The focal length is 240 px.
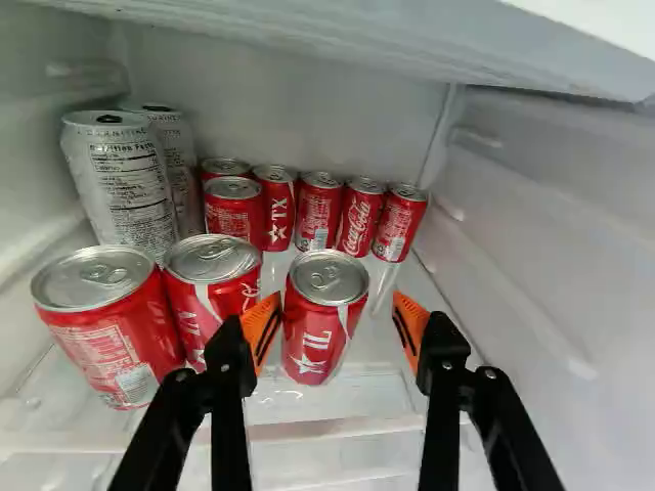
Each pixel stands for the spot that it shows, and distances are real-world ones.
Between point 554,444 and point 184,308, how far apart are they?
0.947 ft

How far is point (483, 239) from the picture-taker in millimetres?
263

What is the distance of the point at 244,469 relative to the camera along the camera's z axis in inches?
3.17

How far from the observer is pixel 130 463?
80 mm

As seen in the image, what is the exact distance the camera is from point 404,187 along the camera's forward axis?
343 mm

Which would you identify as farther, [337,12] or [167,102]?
[167,102]

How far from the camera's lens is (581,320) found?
17.1 centimetres

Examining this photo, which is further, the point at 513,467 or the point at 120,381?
the point at 120,381

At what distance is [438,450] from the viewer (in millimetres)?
86

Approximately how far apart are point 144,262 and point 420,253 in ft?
1.11

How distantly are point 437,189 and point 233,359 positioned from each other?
327mm

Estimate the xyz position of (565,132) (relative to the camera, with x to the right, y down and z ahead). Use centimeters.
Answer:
(17.7, -9.5, 18.5)

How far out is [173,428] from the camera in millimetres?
96

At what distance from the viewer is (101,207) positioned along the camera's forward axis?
0.625 feet

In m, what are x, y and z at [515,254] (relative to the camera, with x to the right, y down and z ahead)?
(0.165, -0.001, 0.225)

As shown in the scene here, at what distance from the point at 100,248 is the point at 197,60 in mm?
221

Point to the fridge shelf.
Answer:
(363,397)

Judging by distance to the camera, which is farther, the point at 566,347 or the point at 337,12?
the point at 566,347
